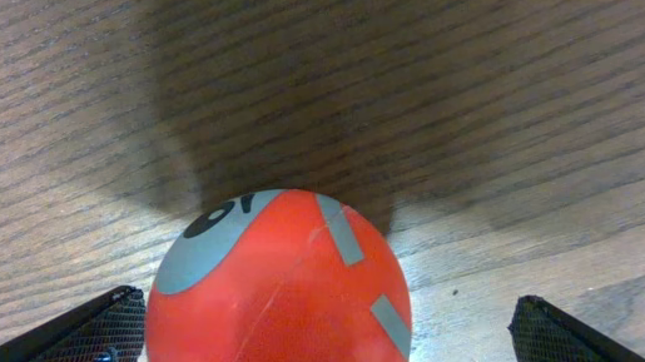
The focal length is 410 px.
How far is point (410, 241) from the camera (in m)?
0.12
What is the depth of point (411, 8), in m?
0.10
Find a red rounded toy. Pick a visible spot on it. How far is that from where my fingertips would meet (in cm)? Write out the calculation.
Where the fingertips would meet: pixel (324, 324), depth: about 9.5 cm
Red rounded toy: pixel (277, 318), depth: about 7.4 cm
Ahead = object depth - fingertip depth = 7.4 - 9.5 = -2.1 cm
Right of the fingertips: about -0.9 cm
Down from the fingertips: about -0.9 cm
Total distance = sqrt(ahead^2 + right^2 + down^2) = sqrt((-2.1)^2 + (-0.9)^2 + (-0.9)^2) = 2.5 cm
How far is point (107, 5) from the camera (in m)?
0.11
